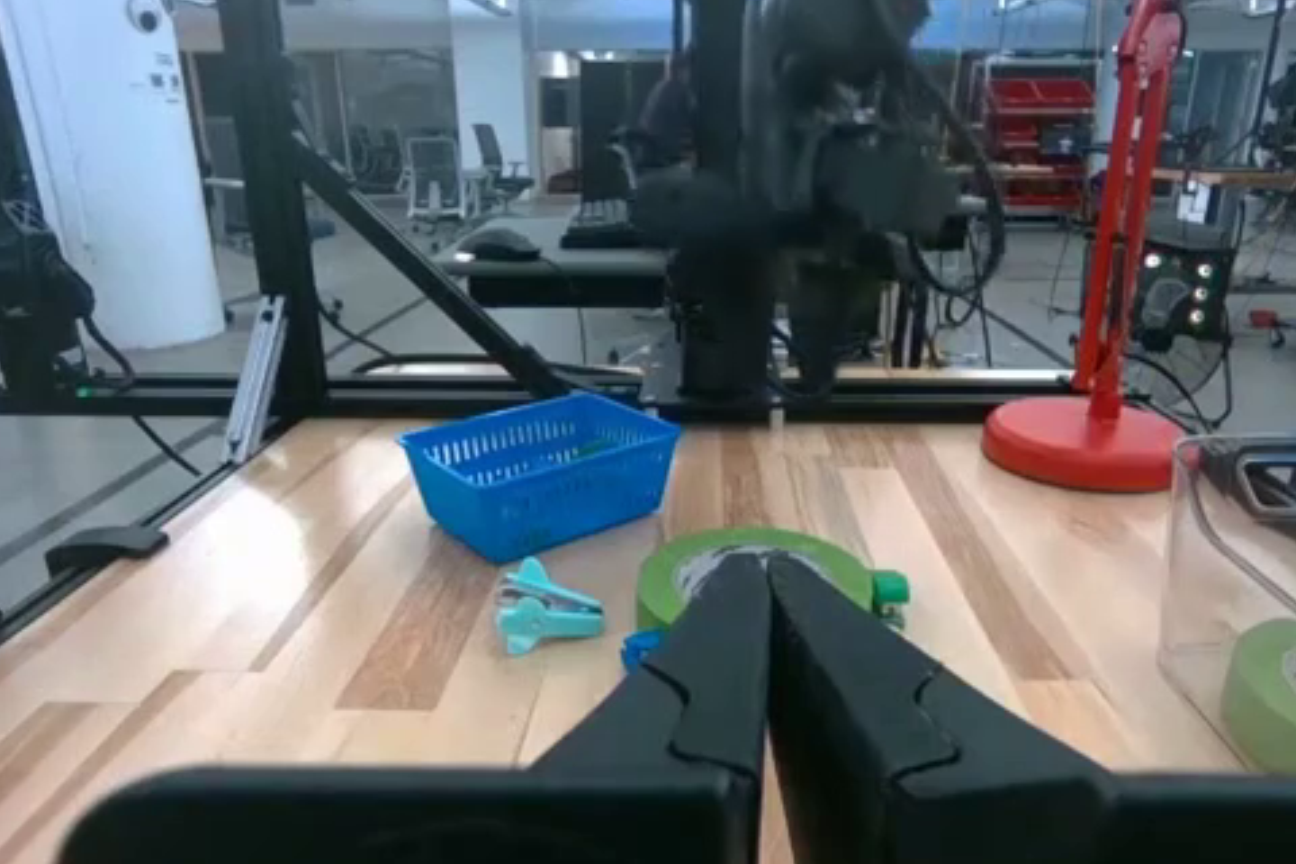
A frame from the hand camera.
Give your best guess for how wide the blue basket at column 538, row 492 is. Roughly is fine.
16 cm.

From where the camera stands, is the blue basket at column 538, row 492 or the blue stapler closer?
The blue stapler.

